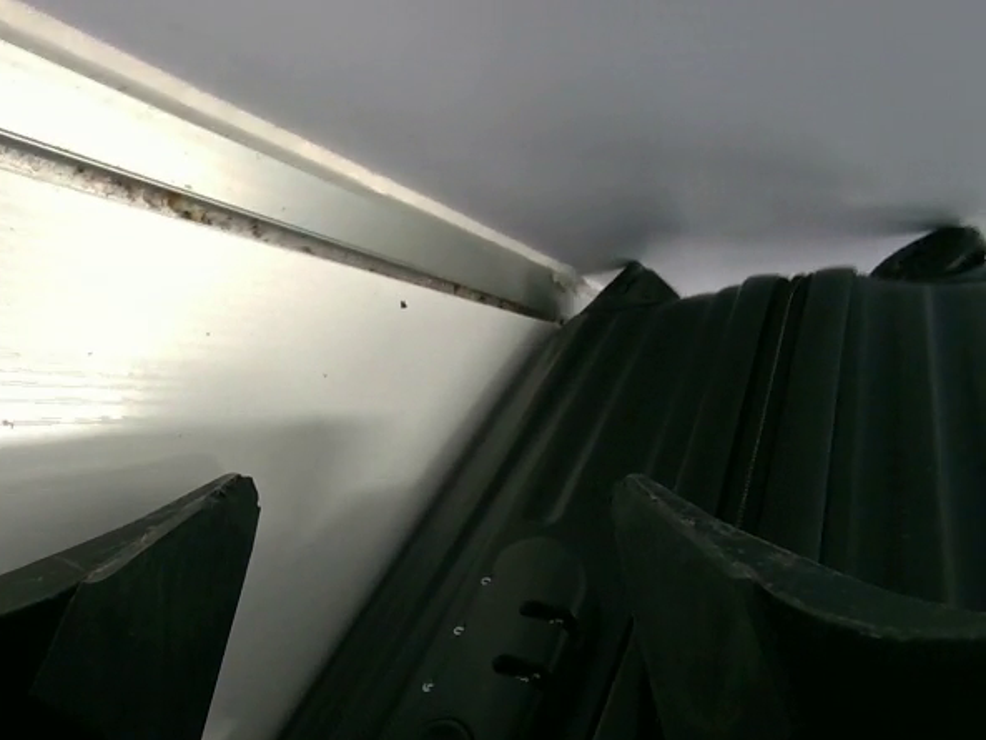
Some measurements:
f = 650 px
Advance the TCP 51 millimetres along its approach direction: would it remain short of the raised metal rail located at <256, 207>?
yes

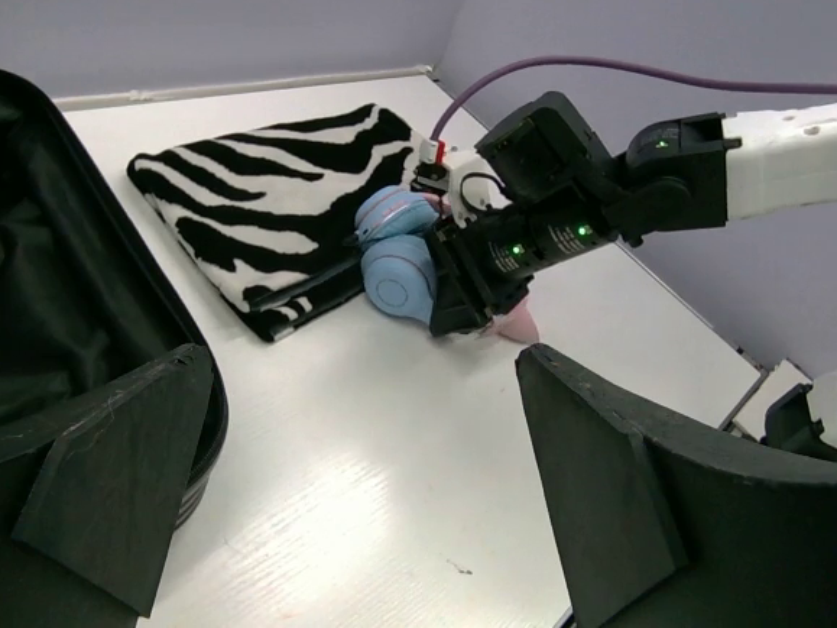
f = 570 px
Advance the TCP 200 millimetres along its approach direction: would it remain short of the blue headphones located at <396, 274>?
yes

